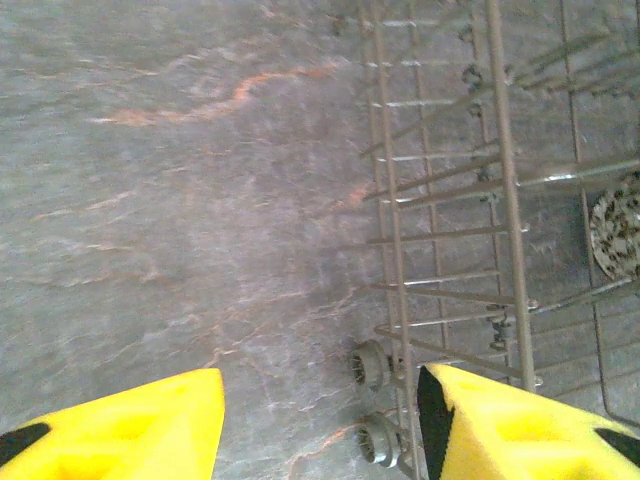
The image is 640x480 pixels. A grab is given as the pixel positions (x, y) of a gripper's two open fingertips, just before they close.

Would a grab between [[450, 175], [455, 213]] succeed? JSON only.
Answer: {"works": true}

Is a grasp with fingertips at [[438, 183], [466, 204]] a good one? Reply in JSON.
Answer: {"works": false, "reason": "slips"}

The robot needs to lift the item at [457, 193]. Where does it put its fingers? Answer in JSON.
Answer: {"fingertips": [[450, 176], [455, 212]]}

